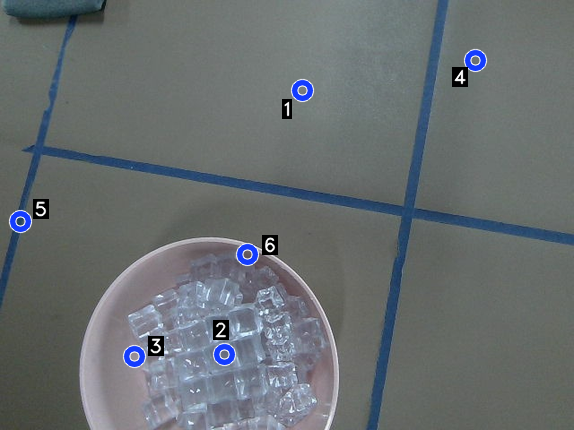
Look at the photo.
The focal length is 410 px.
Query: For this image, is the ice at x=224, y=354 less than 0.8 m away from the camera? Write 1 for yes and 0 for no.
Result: 1
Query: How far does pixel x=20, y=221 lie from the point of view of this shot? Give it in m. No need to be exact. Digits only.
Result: 0.45
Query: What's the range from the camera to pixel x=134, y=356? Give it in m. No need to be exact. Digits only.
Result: 0.37
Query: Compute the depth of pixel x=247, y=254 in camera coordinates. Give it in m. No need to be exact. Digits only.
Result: 0.35
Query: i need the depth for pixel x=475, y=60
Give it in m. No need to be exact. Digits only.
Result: 0.41
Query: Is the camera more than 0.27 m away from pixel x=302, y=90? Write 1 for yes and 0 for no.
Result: 1
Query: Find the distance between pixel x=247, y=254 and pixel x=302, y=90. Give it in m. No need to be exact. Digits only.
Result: 0.19
